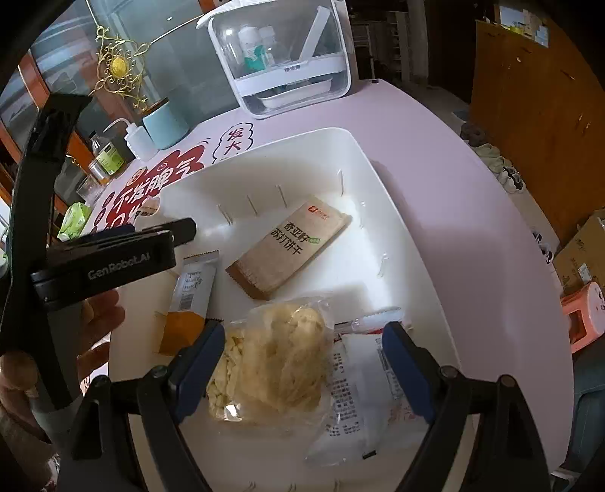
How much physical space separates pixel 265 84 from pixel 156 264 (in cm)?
41.8

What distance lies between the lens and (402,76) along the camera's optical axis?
1.935 meters

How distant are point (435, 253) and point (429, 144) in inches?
7.95

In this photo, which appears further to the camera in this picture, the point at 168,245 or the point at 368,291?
the point at 368,291

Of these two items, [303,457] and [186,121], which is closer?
[303,457]

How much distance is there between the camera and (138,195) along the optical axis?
1.351ft

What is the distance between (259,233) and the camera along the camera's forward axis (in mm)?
258

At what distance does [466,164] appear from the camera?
0.821 feet

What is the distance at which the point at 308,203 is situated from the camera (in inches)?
9.80

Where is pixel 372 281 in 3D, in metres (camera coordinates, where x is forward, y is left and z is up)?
(0.202, -0.062, -0.019)

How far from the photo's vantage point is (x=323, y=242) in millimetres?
217

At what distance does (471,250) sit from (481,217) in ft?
0.177

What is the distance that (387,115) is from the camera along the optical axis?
0.347 m

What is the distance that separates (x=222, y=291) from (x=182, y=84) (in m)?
0.637

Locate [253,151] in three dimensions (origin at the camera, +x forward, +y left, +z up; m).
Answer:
(0.207, 0.049, 0.107)

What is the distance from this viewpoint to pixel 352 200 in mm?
245

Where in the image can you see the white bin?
(382,181)

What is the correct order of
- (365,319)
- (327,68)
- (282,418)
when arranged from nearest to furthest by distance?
(282,418) < (365,319) < (327,68)
